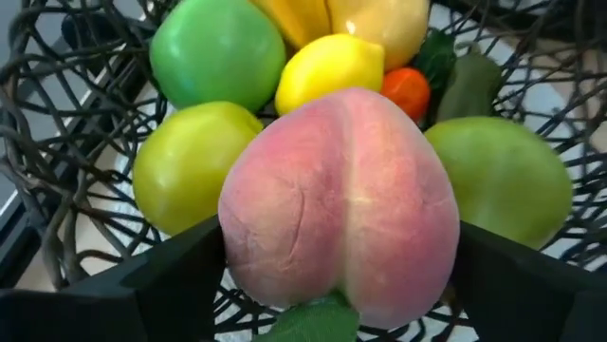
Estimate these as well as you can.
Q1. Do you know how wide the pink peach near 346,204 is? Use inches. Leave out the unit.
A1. 2.7

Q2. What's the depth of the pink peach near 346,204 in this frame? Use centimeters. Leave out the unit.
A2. 8.0

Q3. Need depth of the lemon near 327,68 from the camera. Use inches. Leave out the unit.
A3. 6.3

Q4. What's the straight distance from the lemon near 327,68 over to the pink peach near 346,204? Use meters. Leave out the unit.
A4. 0.103

